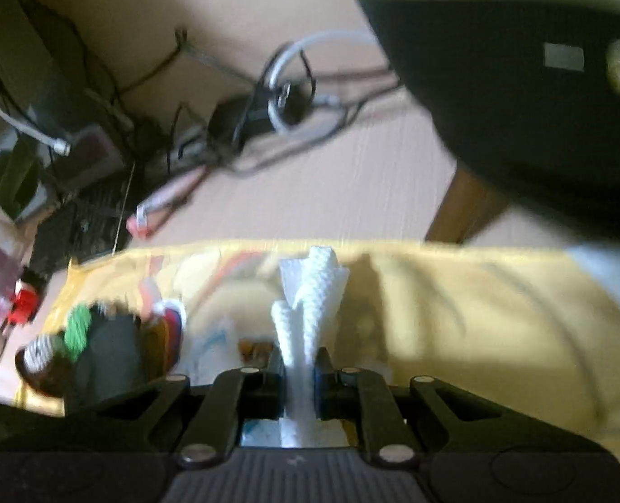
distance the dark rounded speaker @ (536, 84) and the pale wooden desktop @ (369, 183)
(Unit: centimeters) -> 18.2
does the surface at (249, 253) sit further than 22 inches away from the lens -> Nope.
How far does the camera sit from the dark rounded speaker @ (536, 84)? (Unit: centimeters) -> 6.6
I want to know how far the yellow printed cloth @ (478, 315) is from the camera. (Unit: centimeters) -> 14.9
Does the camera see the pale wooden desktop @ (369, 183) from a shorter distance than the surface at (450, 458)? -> Nope.
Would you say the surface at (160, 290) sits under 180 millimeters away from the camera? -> Nope.
